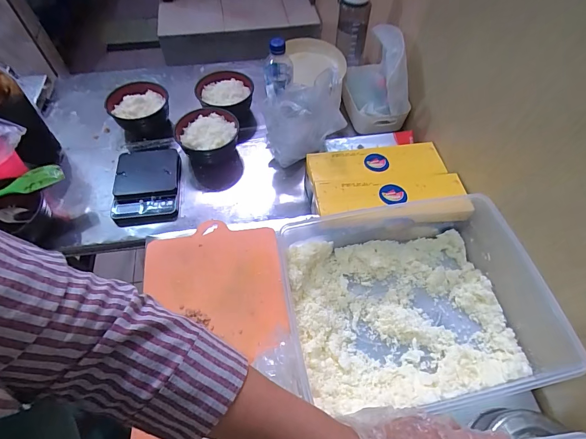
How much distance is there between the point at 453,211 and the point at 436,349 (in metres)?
0.233

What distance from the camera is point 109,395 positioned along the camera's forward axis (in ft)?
0.856

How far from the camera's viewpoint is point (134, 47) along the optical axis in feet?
6.672

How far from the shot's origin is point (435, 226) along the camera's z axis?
24.30 inches

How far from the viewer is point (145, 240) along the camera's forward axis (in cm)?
65.4

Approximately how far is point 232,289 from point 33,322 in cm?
38.8

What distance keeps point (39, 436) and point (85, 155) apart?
713mm

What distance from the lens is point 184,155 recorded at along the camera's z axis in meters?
0.766

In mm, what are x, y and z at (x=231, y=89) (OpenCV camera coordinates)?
(-150, -320, 822)

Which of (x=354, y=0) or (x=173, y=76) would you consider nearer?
(x=354, y=0)

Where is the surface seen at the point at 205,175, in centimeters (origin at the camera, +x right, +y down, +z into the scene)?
(-19.8, -10.1, 75.8)

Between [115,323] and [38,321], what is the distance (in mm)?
52

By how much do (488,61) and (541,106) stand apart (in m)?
0.154

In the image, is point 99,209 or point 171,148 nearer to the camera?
point 99,209

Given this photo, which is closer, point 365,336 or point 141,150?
point 365,336

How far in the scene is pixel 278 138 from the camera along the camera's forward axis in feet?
2.339

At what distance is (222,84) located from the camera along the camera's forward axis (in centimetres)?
84.8

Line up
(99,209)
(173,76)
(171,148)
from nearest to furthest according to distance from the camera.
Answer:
(99,209) → (171,148) → (173,76)

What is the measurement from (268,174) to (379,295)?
15.33 inches

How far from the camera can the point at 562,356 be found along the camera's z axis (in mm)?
461

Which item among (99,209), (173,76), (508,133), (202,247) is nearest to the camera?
(508,133)

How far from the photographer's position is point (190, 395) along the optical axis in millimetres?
268

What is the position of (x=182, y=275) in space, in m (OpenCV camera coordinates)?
(-0.201, 0.101, 0.607)
